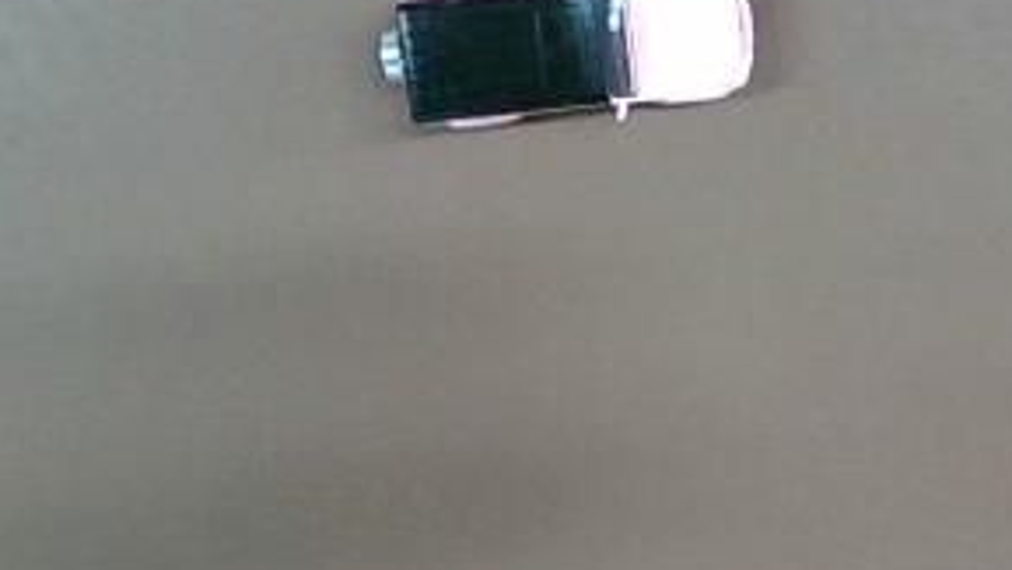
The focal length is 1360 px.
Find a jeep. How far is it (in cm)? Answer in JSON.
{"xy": [569, 43], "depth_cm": 48.0}
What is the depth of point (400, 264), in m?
0.535
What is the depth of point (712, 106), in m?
0.519
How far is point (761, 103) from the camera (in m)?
0.518
